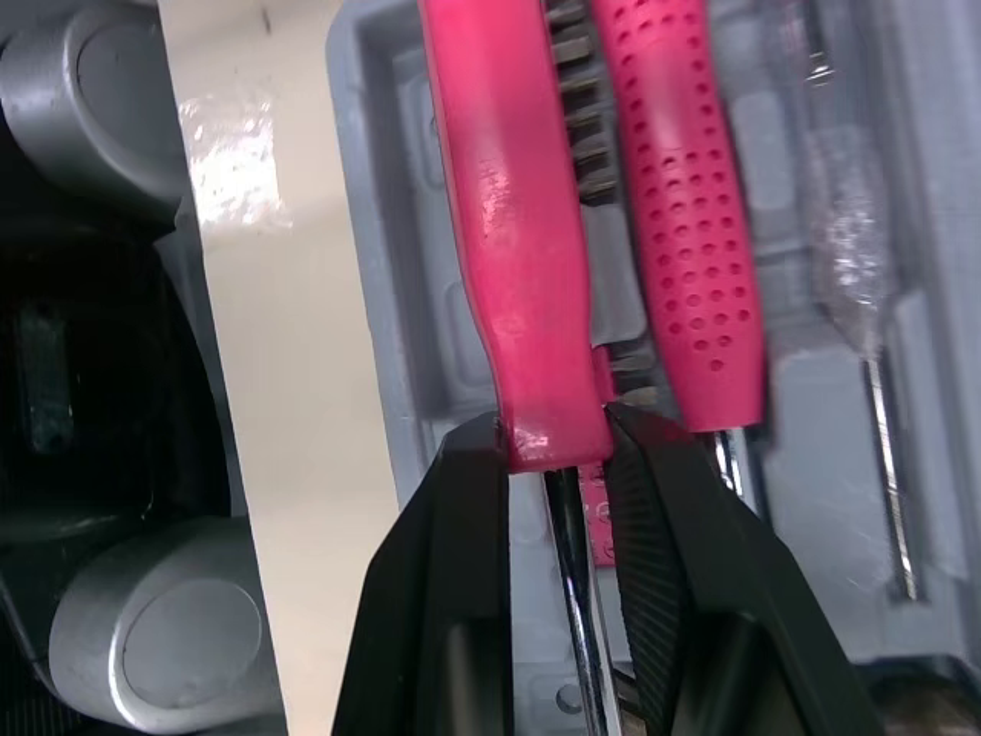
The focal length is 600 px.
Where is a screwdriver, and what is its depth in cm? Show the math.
Pixel: (682, 177)
Opposite edges: (639, 262), (748, 243)
Size in pixels = sqrt((748 - 639)^2 + (262 - 243)^2) = 111 px
Physical size: about 2.2 cm
Distance = focal length * physical size / size in pixels = 600 * 2.2 / 111 = 11.9 cm
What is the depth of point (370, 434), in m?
0.162
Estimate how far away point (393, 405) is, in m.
0.138
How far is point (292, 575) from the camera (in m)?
0.171
